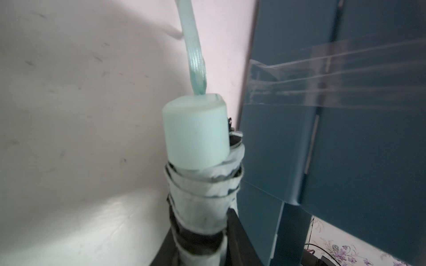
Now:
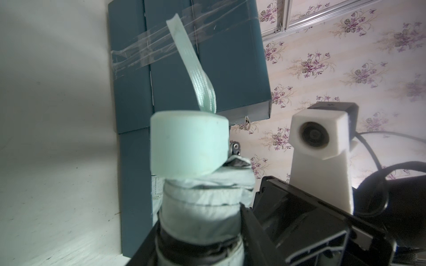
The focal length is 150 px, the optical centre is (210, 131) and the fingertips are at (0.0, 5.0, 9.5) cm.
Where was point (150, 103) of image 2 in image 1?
[302, 169]
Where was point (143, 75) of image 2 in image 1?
[302, 120]
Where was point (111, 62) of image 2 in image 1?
[248, 76]
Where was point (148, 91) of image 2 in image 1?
[304, 149]
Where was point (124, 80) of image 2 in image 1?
[263, 111]
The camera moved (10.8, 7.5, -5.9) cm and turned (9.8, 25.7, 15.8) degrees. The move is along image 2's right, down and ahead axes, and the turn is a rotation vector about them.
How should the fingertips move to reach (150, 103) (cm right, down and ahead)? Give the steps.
Match in image 1: (302, 169)
Lens distortion: small
Corrected for the turn = (302, 169) rotated by (-9.8, -25.7, -15.8) degrees = (237, 174)
Disparity in x = 237 - 150 = 87 px
Pixels from centre = 237 - 210 = 27 px
Depth = (focal length * move right - pixels from centre * move ahead) / disparity = (150 * 10.8 - 27 * (-5.9)) / 87 = (1620 - (-159.3)) / 87 = 1779.3 / 87 = 20.5 cm
Right of the camera ~ -8.1 cm
Down from the camera ~ -3.5 cm
From the fingertips = (right, down, depth) - fingertips = (-8.1, -3.5, 20.5) - (0.0, 5.0, 9.5) = (-8.1, -8.5, 11.0) cm
Between the fingers? no
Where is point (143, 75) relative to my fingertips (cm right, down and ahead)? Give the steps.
Match in image 1: (302, 120)
Lens distortion: small
Corrected for the turn = (302, 120) rotated by (-9.8, -25.7, -15.8) degrees = (224, 133)
Disparity in x = 224 - 143 = 81 px
Pixels from centre = 224 - 210 = 14 px
Depth = (focal length * move right - pixels from centre * move ahead) / disparity = (150 * 10.8 - 14 * (-5.9)) / 81 = (1620 - (-82.6)) / 81 = 1702.6 / 81 = 21.0 cm
Right of the camera ~ -9.4 cm
Down from the camera ~ -7.3 cm
From the fingertips = (right, down, depth) - fingertips = (-9.4, -7.3, 21.0) - (0.0, 5.0, 9.5) = (-9.4, -12.3, 11.5) cm
Between the fingers? no
